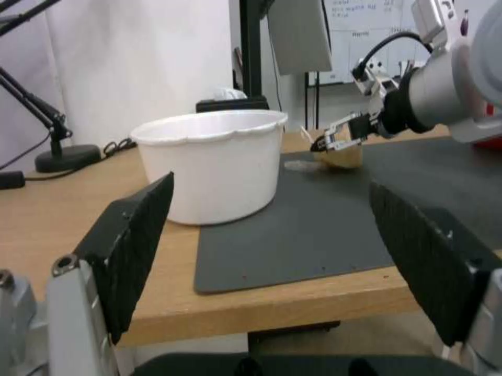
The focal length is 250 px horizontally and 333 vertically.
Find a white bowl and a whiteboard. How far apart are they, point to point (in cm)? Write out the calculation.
White bowl: pixel (222, 154), depth ≈ 29.6 cm
Whiteboard: pixel (360, 24), depth ≈ 266.0 cm
Difference across the image ≈ 174.5 cm
Depth difference = 266.0 - 29.6 = 236.4 cm
Total distance = √(difference across the image² + depth difference²) = √(174.5² + 236.4²) = 293.8 cm
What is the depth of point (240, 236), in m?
0.310
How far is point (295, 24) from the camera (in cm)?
177.3
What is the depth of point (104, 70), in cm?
77.8
